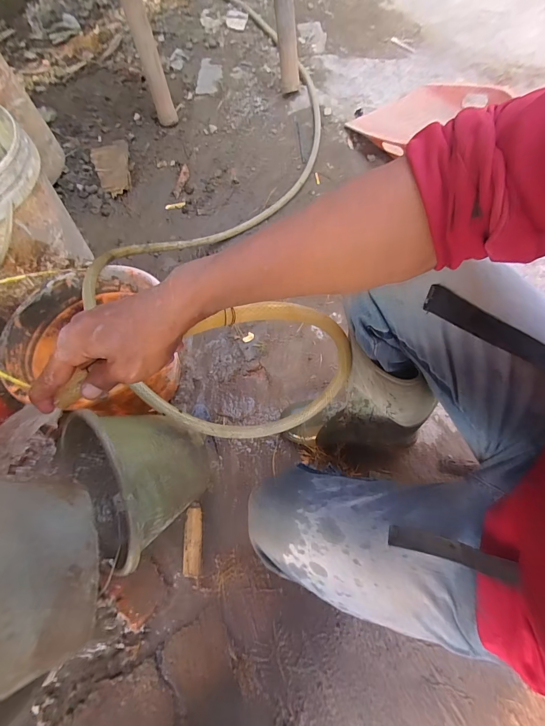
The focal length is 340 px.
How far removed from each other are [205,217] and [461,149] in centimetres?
87.3

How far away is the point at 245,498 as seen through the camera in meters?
0.677

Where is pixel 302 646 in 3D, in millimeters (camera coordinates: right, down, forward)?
(51, 488, 580)

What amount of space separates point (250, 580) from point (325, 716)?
226 millimetres

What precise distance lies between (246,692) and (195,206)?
111.2 centimetres

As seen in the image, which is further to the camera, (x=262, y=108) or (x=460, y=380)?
(x=262, y=108)

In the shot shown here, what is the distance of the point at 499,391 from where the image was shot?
35.2 centimetres

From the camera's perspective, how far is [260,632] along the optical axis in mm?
587

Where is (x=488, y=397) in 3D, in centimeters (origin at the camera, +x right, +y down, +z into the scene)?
(22.9, 3.7, 35.7)

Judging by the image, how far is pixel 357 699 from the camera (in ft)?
1.816

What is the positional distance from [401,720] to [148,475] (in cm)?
57.1

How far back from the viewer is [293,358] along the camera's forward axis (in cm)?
79.1

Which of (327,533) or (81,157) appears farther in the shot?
(81,157)

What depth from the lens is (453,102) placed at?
1.158 meters

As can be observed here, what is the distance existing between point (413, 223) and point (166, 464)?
46.1cm

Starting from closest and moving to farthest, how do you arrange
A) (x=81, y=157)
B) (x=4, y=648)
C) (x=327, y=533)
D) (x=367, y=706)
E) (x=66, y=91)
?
1. (x=4, y=648)
2. (x=327, y=533)
3. (x=367, y=706)
4. (x=81, y=157)
5. (x=66, y=91)

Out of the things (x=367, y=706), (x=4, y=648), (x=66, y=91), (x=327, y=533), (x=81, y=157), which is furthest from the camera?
(x=66, y=91)

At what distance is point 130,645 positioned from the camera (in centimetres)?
58.3

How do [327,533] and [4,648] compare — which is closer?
[4,648]

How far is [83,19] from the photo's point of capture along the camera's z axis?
4.485 ft

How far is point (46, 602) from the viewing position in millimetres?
294

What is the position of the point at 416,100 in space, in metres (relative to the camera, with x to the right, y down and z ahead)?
(0.495, -0.905, 1.162)

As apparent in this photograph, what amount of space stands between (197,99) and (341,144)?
527mm
